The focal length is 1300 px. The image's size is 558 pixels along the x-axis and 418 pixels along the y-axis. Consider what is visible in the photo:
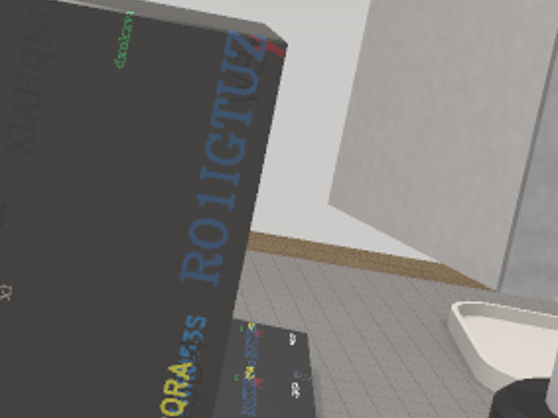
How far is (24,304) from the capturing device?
0.377 m

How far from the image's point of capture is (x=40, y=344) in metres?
0.380

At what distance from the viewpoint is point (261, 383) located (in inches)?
21.08

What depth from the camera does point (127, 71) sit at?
366 millimetres

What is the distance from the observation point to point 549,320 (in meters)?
0.781

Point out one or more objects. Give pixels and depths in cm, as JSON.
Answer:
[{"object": "box", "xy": [69, 255], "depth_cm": 37.5}]
